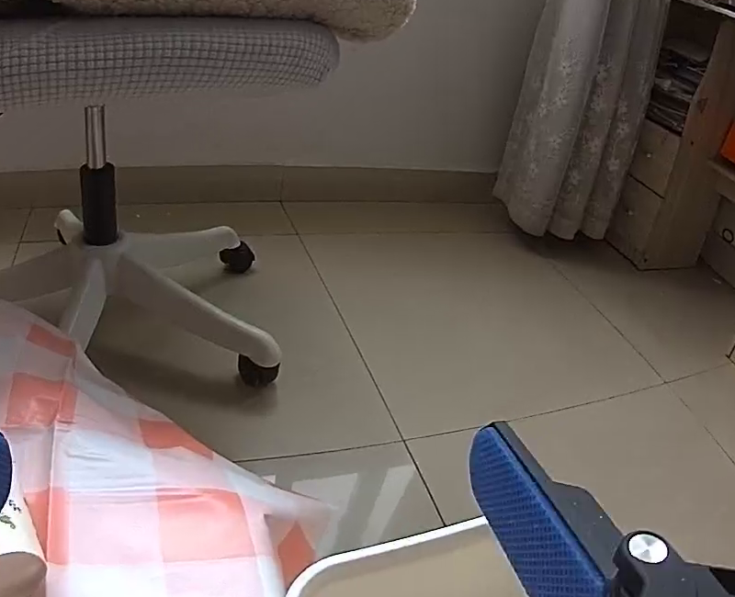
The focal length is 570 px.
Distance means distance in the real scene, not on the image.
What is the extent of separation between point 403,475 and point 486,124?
1.033 metres

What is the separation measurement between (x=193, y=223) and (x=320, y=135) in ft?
1.221

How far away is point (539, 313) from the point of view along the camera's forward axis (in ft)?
3.724

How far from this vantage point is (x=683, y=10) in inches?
47.18

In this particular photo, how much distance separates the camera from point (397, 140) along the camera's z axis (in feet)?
4.553

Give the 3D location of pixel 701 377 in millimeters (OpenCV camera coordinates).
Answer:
(722, 170, 1048)

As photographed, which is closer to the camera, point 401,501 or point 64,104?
point 64,104

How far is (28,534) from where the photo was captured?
0.791 feet

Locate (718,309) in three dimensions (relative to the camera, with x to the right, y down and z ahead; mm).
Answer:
(970, 41, 1329)

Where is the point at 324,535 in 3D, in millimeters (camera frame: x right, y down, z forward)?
(-28, 193, 433)

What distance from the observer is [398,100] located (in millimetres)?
1330

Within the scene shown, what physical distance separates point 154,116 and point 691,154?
4.328 feet

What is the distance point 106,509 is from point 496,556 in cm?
27.1

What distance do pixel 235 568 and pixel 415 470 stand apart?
465mm

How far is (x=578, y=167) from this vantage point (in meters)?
1.263

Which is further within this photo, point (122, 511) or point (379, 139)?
point (379, 139)

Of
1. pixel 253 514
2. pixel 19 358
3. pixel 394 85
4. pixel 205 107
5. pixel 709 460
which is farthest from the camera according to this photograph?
pixel 394 85

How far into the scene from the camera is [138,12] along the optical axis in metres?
0.421

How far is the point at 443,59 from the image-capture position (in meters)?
1.309

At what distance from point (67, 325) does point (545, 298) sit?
932 millimetres

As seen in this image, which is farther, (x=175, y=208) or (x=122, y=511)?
(x=175, y=208)

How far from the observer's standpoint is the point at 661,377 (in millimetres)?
1023

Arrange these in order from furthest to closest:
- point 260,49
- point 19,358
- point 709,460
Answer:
point 709,460, point 260,49, point 19,358
